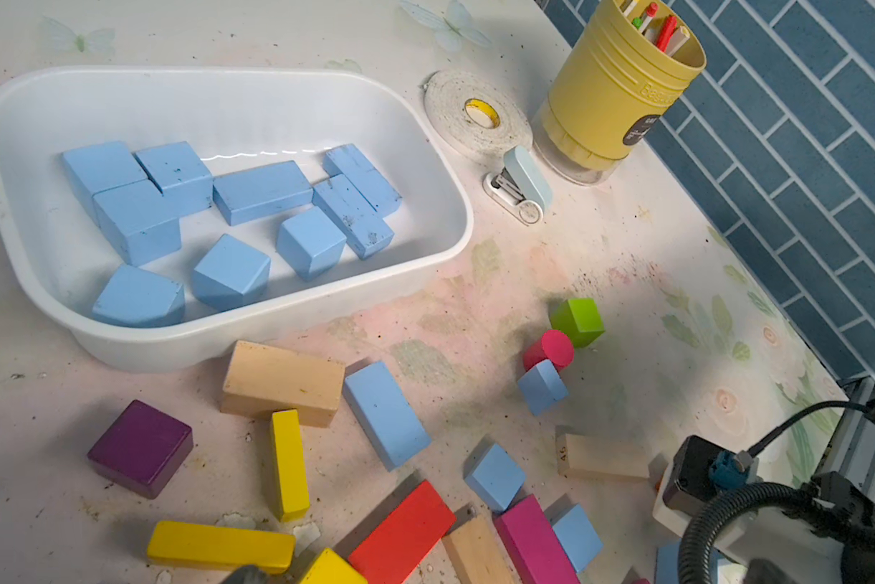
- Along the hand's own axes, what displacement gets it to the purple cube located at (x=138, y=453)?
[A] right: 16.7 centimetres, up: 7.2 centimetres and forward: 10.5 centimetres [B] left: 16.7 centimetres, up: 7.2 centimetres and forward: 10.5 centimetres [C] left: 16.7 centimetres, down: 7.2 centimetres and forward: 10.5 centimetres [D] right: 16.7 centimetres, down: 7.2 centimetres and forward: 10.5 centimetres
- C
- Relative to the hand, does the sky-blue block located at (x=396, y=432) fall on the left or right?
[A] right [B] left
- B
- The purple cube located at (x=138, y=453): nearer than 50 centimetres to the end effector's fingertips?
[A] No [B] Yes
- B
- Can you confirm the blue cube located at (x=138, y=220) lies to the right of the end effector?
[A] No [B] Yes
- A
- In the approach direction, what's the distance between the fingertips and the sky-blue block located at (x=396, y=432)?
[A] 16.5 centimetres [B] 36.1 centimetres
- A
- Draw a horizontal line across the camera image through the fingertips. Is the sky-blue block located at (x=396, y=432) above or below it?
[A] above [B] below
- A
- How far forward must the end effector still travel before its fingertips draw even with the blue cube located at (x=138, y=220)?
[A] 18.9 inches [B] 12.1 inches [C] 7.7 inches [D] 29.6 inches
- C
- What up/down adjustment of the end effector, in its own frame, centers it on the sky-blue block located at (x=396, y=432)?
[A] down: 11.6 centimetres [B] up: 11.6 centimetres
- A
